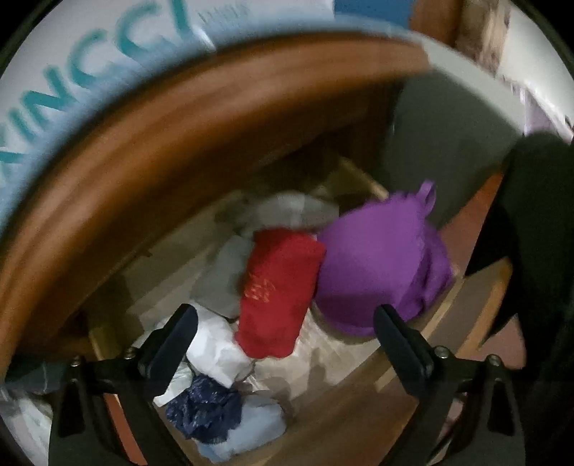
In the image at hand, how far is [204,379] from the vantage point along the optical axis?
0.181 meters

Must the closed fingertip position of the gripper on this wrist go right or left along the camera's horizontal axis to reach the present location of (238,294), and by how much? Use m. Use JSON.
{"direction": "left", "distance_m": 0.047}

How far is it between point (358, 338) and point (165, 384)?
0.220m

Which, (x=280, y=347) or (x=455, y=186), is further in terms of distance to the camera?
(x=455, y=186)

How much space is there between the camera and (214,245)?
0.280 metres

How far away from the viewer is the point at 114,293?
24.9cm

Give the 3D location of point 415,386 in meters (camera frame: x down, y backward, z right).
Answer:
(0.055, -0.060, 0.050)

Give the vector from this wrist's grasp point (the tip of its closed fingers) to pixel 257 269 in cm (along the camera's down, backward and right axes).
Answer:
(-1.1, -7.0, -2.6)

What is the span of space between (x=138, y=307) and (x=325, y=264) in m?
0.251

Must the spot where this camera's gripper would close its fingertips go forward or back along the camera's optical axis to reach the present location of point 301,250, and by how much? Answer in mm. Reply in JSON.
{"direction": "forward", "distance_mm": 72}

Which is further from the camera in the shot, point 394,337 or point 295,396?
point 295,396

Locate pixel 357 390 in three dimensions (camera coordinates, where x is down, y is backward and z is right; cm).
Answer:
(14.7, -17.7, 7.2)

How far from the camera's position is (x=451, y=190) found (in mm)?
263

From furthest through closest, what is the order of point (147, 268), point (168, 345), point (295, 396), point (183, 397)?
point (147, 268), point (295, 396), point (183, 397), point (168, 345)

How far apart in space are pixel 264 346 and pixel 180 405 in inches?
4.56

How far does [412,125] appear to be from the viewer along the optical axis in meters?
0.262

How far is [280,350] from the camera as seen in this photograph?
0.204 meters

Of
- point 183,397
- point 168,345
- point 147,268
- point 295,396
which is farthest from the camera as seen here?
point 147,268

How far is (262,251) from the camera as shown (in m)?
0.205

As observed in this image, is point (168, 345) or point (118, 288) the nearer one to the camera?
point (168, 345)

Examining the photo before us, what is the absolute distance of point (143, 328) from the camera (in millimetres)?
233

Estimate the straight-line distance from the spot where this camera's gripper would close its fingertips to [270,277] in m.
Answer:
0.069

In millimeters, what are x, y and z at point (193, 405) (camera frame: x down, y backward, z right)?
(164, -164, -92)

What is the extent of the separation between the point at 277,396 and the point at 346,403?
0.275ft

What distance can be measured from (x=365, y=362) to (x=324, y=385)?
0.056 meters

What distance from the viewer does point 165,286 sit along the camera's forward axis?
0.258 metres

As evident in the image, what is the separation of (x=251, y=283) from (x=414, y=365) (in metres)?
0.158
